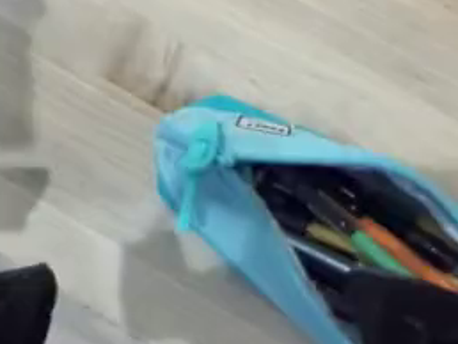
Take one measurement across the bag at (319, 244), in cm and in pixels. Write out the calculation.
True span ≈ 10.4 cm
Endpoints: (272, 300), (390, 160)
Apparent span = √((390 − 272)² + (300 − 160)²) = 183 px
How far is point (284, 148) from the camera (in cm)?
32.7
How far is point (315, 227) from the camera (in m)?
0.383
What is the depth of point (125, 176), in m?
0.429
